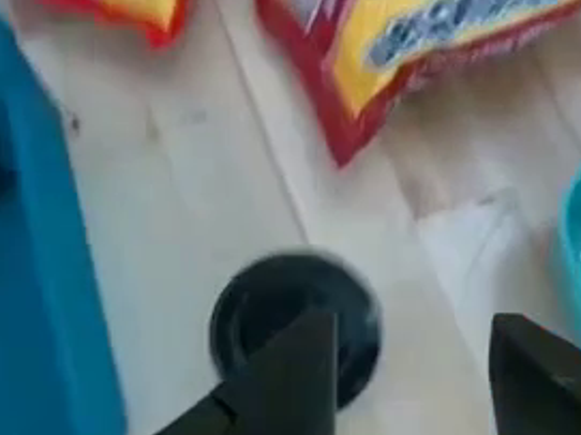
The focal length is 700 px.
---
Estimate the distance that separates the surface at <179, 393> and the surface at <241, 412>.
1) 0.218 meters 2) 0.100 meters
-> 1
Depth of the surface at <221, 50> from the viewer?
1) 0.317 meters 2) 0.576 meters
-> 1
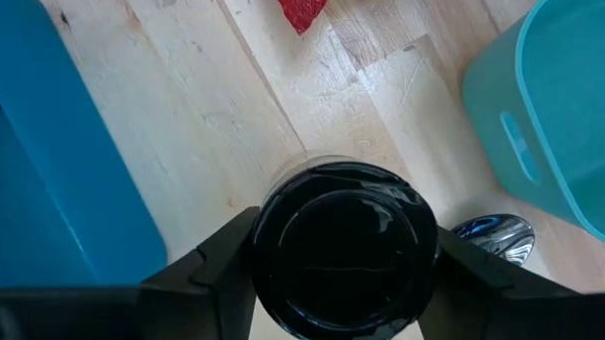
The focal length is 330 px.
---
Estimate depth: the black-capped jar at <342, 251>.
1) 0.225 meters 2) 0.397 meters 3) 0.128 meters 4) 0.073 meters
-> 4
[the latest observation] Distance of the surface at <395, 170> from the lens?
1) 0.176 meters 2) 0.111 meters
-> 1
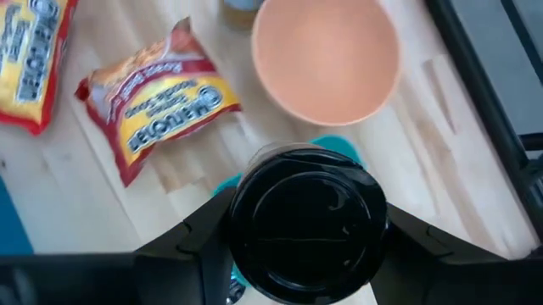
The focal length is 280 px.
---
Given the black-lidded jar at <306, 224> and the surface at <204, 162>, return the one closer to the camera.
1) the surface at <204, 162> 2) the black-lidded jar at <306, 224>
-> 2
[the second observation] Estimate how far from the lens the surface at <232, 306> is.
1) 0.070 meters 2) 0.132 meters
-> 1
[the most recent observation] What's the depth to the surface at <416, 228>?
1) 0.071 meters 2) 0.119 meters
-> 1
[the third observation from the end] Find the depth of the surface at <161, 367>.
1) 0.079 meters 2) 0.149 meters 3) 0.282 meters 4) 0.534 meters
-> 3
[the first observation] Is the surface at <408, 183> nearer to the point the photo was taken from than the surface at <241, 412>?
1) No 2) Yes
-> 1
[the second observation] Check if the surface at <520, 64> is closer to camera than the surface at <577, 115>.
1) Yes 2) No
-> 1
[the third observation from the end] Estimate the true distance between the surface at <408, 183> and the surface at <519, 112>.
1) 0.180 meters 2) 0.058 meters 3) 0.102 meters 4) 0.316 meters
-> 2
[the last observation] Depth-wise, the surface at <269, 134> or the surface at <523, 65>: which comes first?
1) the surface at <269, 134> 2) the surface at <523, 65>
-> 1
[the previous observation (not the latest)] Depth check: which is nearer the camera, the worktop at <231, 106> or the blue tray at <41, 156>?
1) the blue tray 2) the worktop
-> 1
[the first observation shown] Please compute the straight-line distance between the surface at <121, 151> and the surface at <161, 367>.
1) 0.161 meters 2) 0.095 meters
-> 2
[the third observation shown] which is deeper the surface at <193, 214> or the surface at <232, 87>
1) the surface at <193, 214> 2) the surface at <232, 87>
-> 2
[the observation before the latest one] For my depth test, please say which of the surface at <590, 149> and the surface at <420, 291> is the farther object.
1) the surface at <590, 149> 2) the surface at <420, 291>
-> 1
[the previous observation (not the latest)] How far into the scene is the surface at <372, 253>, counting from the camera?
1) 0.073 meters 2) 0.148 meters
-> 1
